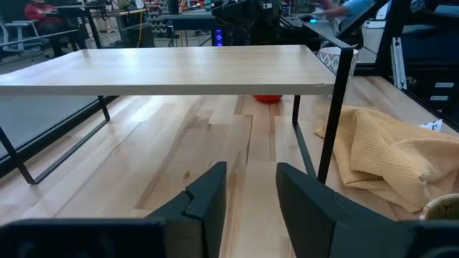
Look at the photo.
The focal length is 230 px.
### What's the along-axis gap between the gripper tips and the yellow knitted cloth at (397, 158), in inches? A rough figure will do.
6 in

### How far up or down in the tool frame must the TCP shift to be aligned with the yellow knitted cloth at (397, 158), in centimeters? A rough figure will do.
down: 7 cm

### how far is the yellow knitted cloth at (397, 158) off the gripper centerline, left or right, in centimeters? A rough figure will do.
right: 20 cm

